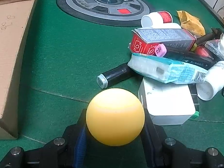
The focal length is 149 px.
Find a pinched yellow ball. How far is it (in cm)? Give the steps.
Location: (115, 116)
Edge pixels: (105, 145), (124, 89)
Apparent size = sqrt((124 - 105)^2 + (145 - 89)^2) = 59 px
True size ≈ 4.0 cm
Depth = focal length * true size / apparent size = 149 * 4.0 / 59 = 10.1 cm
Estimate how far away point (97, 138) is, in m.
0.094
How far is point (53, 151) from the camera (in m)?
0.067
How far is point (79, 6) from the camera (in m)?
0.259
